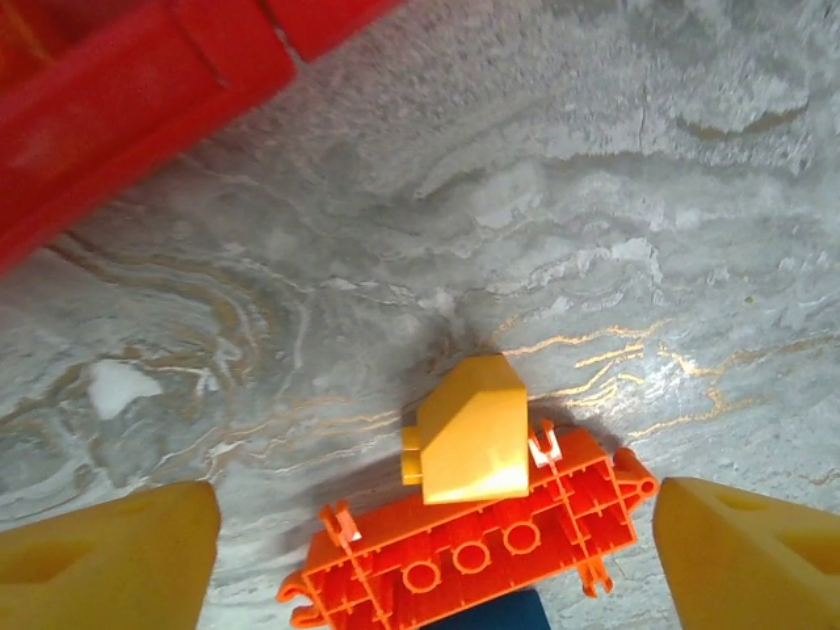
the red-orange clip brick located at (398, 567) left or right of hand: Left.
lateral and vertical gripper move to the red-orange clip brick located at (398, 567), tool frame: 1.0 cm to the left, then 6.7 cm down.
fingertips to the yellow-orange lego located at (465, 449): 4.3 cm.
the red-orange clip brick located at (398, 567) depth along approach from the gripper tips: 4.1 cm.
